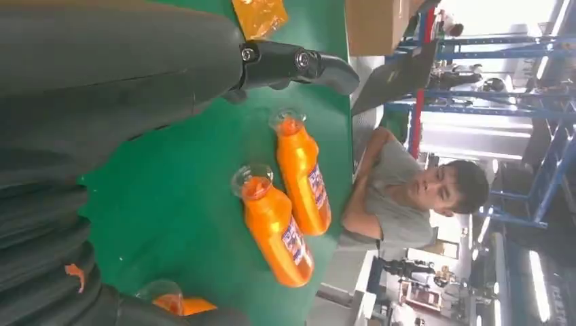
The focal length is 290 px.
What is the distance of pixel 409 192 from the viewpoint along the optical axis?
942 millimetres

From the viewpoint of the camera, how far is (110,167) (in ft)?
0.841

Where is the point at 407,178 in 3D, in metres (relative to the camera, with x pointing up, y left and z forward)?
(-0.049, -0.423, 1.061)

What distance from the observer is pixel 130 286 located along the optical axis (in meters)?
0.290

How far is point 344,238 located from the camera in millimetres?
1060

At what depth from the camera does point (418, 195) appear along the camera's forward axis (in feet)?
2.996

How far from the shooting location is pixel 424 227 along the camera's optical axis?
93.2cm

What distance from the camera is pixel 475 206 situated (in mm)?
844

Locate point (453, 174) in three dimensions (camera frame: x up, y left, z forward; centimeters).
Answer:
(-2.8, -48.0, 85.5)

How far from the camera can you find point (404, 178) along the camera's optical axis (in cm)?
106.0

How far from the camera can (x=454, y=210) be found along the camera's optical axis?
2.904 ft

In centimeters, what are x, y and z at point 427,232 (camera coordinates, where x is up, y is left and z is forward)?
(-21.8, -43.8, 92.9)
